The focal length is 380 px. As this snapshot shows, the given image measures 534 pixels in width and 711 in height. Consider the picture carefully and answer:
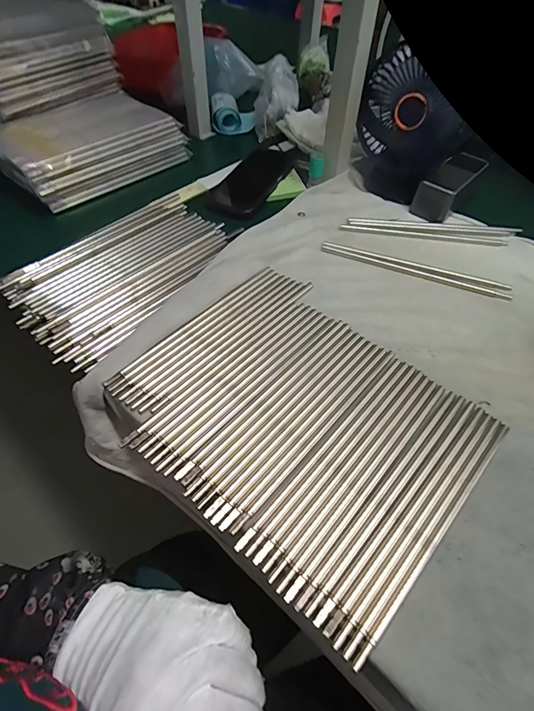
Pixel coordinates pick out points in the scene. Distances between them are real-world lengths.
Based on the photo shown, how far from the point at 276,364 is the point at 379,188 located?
0.383 m

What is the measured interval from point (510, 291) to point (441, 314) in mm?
103

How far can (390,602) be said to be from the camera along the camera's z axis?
0.259 metres

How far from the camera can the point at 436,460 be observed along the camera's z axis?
323mm

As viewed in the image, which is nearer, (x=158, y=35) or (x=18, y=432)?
(x=158, y=35)

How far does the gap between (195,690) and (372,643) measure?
0.386ft

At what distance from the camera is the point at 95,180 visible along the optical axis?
56.8 cm

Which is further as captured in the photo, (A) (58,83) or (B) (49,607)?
(A) (58,83)

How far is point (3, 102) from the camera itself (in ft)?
1.966

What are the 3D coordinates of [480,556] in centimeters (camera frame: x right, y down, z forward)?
(16.0, 15.1, 28.4)

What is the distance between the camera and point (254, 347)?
395mm

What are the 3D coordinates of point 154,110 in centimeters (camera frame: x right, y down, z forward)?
(-19.0, -41.3, 63.8)

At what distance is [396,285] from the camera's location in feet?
1.572

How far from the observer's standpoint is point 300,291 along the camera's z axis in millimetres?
451

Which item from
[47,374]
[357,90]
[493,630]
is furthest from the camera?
[47,374]

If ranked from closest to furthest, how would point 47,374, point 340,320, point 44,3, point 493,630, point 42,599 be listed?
point 42,599
point 493,630
point 340,320
point 44,3
point 47,374

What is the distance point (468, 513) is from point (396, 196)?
0.464m

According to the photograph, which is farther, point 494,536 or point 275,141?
point 275,141

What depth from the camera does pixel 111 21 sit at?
54.40 inches

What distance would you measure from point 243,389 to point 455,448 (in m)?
0.197

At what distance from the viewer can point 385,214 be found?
56.6cm

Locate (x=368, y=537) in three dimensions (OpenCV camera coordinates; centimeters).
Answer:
(7.6, 13.7, 28.4)

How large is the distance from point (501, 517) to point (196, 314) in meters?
0.336
